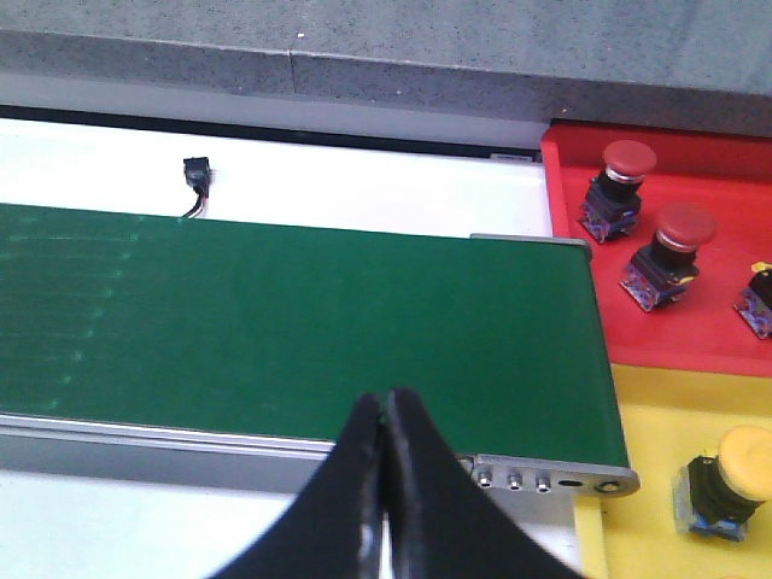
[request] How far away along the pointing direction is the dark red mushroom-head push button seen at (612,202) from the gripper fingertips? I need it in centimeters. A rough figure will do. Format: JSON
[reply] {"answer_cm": 35}
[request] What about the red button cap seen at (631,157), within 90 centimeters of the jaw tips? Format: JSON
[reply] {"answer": true}
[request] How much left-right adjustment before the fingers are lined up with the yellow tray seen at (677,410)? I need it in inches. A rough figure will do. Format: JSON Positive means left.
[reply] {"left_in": -7}
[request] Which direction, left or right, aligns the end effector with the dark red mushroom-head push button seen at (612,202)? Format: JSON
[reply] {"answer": "right"}
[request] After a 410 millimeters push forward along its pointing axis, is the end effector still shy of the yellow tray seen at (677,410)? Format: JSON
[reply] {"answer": false}
